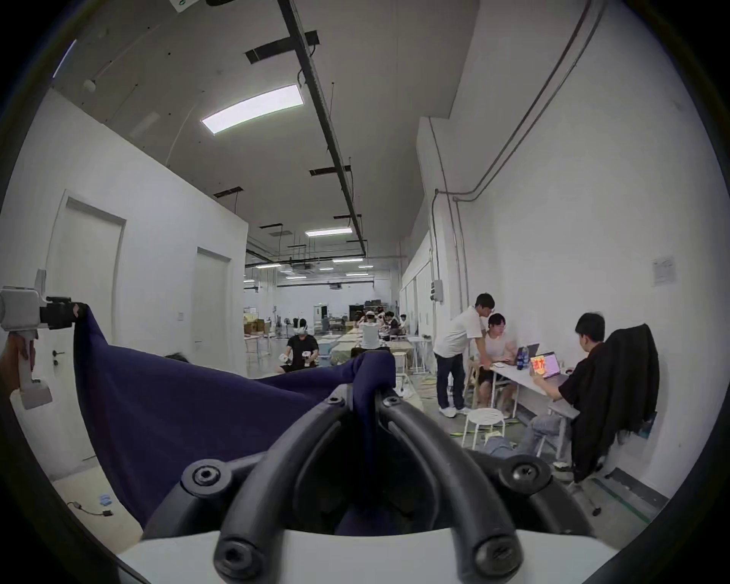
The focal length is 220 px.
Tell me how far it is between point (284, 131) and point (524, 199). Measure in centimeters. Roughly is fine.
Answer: Straight line: 463 cm.
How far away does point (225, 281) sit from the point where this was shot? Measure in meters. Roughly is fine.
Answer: Looks like 3.04 m.
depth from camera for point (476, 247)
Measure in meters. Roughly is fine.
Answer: Maybe 3.18 m.
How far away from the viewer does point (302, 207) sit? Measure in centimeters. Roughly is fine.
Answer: Approximately 733 cm.
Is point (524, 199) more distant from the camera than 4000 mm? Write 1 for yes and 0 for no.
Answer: 0
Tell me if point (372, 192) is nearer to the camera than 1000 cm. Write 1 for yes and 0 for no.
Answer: 1
